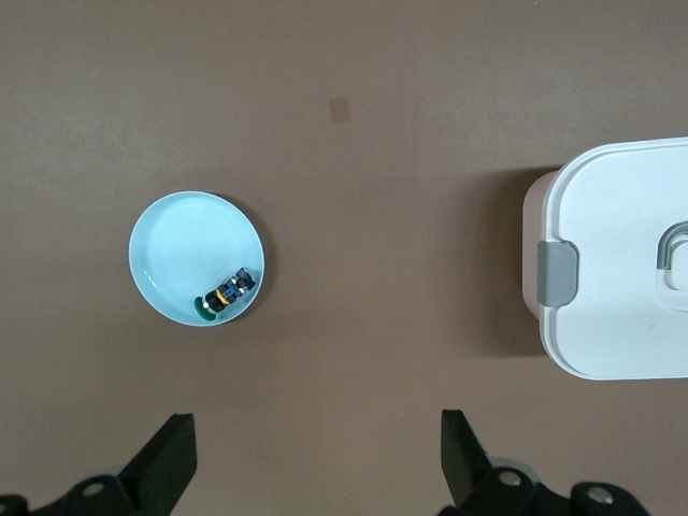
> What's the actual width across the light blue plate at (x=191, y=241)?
18 cm
